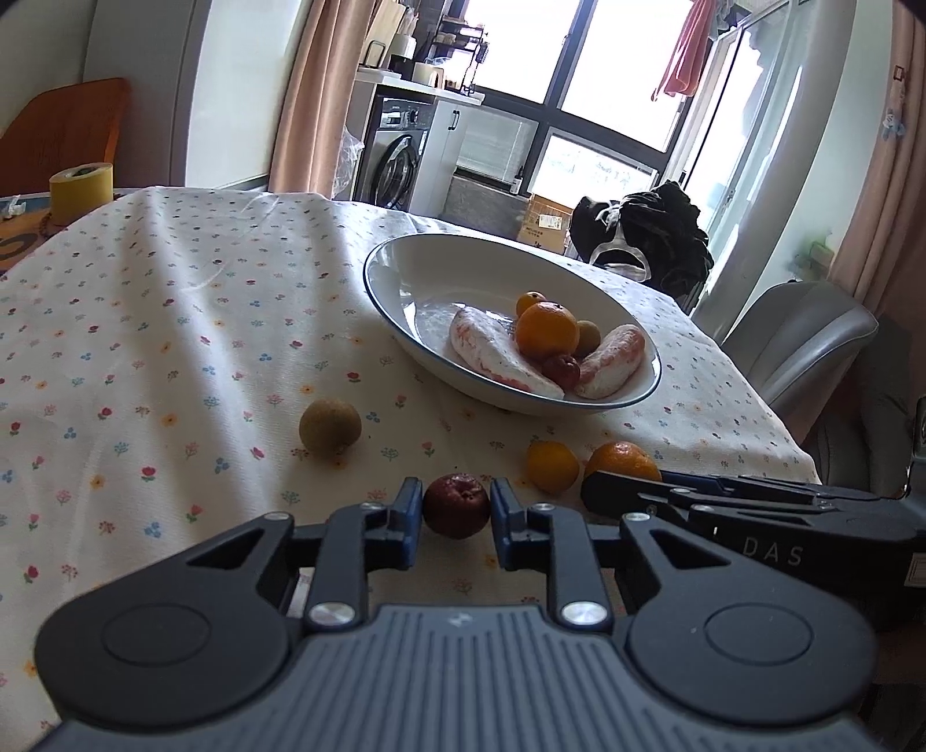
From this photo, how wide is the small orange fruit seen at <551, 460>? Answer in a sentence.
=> That'd be about 2.6 cm.
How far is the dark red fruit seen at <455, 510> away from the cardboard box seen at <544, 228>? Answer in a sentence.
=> It's about 243.5 cm.
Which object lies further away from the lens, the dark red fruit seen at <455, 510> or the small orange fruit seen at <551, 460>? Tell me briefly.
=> the small orange fruit
